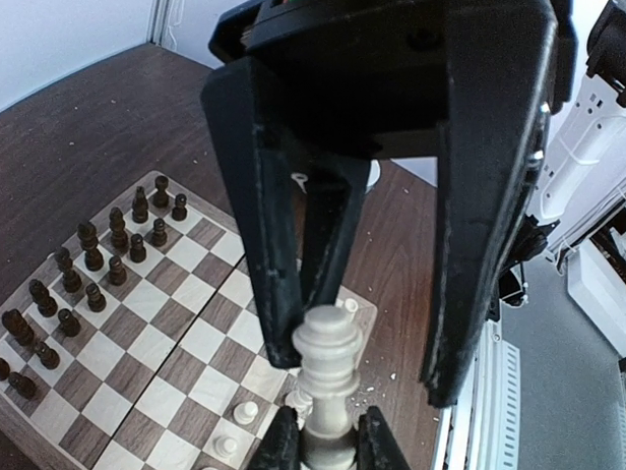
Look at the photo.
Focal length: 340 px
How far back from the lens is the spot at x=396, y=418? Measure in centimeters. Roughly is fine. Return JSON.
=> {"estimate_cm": 30}
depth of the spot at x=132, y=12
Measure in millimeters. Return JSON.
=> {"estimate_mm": 523}
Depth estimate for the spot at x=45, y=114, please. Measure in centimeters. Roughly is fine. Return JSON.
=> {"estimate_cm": 37}
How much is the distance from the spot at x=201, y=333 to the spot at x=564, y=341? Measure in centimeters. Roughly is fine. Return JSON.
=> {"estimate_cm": 58}
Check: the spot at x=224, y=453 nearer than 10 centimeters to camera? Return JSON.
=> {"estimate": false}
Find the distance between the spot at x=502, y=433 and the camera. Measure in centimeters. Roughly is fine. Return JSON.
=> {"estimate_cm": 31}
